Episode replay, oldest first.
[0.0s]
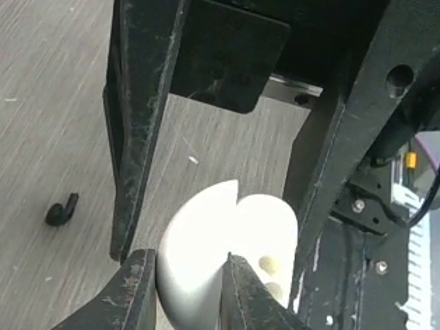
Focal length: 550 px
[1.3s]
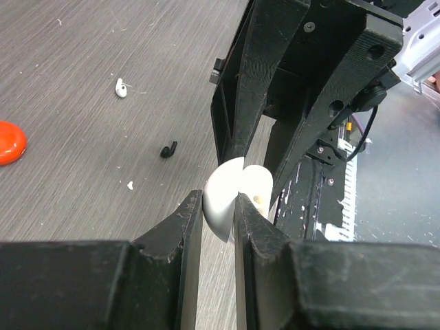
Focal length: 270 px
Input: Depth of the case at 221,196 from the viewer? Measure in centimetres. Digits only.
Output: 13.7
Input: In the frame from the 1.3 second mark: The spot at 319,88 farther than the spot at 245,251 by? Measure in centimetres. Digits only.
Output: 7.3
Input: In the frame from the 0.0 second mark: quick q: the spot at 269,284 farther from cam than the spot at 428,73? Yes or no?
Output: No.
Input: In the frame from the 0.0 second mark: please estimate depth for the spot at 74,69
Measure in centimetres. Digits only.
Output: 43.8
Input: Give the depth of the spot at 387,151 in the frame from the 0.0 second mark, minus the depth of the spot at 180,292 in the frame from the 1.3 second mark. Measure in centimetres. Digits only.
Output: 42.6
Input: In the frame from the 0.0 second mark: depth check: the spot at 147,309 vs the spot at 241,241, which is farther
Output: spot at 241,241
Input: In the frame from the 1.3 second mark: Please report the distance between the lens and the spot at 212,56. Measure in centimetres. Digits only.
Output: 46.6
